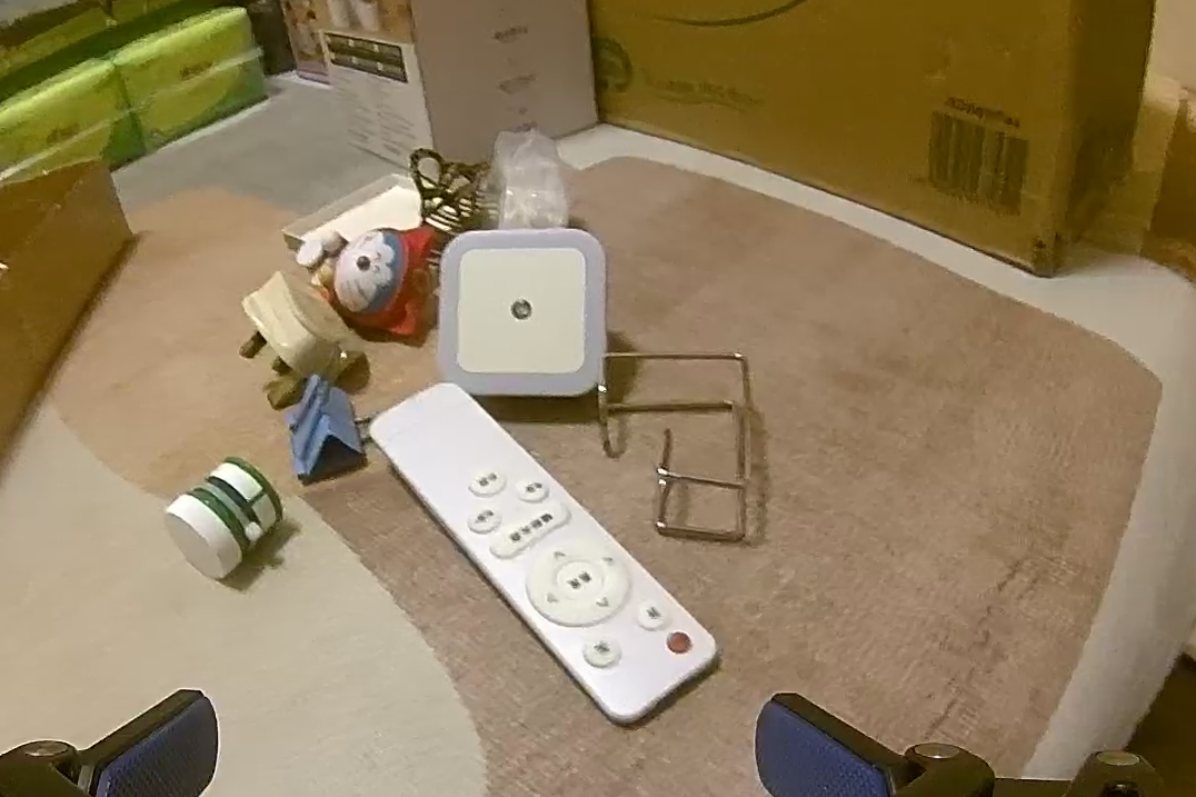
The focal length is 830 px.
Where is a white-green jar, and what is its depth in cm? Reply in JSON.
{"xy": [221, 516], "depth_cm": 26.8}
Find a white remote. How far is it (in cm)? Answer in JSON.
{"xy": [544, 548], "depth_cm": 25.5}
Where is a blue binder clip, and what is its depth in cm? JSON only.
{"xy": [325, 431], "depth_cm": 30.2}
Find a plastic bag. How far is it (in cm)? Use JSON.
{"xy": [525, 176], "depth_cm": 36.2}
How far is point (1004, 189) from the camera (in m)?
0.33
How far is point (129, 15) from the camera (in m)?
0.60
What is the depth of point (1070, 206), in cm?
32.4
